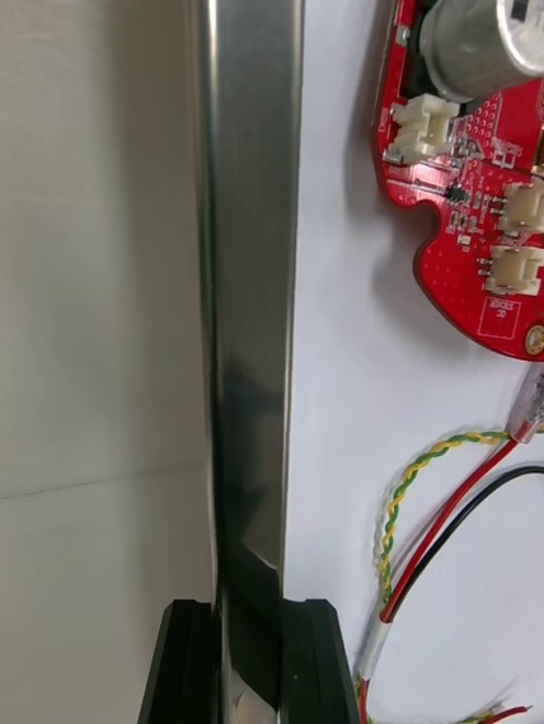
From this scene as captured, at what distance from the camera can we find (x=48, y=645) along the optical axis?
0.151 metres

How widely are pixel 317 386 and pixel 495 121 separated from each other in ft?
0.258

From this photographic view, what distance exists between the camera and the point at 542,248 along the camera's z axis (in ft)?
0.452

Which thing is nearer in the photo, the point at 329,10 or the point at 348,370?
the point at 329,10

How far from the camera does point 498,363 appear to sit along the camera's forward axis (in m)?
0.156

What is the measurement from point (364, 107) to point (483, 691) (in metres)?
0.253

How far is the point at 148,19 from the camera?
0.096 metres

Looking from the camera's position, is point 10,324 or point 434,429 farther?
point 434,429

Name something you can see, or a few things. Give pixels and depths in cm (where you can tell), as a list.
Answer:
- round red circuit board [493, 207]: 13.0 cm
- black cable [477, 499]

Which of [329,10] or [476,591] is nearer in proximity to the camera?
[329,10]

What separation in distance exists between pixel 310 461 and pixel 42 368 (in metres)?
0.079

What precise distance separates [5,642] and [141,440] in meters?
0.081

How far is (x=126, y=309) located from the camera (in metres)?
0.116

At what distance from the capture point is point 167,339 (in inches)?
4.80

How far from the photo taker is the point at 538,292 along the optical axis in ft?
0.471

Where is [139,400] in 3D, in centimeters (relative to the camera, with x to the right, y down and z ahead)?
(-3.4, 1.0, 12.6)

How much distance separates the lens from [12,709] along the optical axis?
158 millimetres

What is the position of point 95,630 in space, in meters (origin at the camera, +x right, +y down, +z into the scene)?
(-0.055, 0.085, 0.153)
